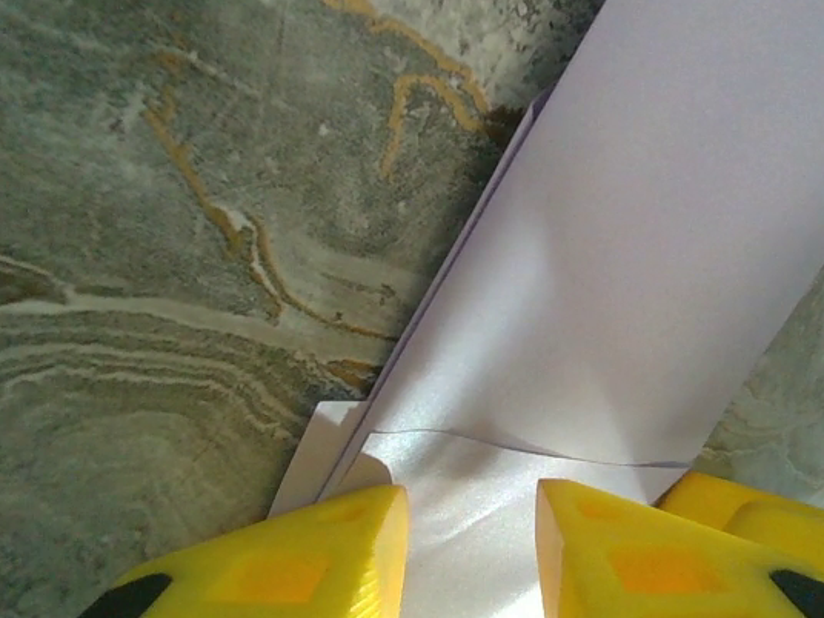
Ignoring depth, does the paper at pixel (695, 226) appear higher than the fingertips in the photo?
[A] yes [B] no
A
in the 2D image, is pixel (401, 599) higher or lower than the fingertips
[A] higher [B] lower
B
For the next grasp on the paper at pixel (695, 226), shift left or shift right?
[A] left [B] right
B
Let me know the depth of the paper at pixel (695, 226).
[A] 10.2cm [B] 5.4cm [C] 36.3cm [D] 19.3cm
A
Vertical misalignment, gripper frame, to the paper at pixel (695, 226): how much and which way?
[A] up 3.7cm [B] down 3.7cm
A
